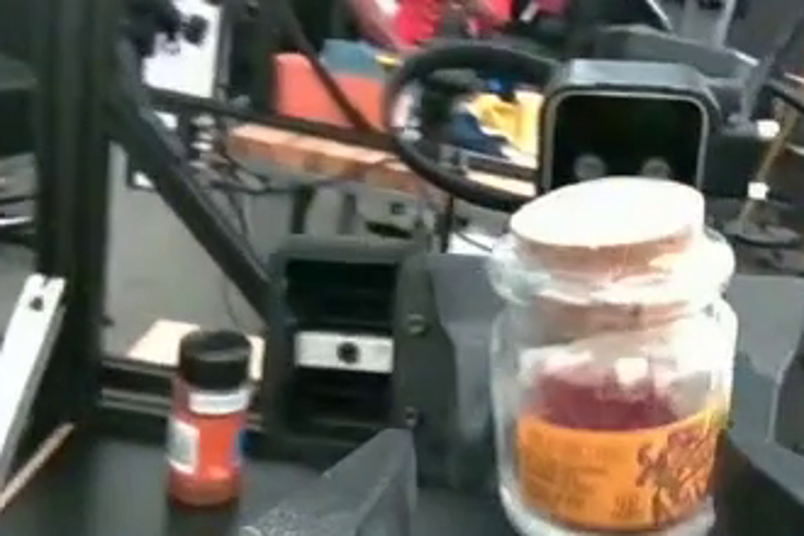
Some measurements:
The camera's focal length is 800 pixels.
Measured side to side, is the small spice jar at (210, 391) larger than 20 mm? Yes
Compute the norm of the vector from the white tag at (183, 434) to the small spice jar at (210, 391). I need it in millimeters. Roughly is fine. 37
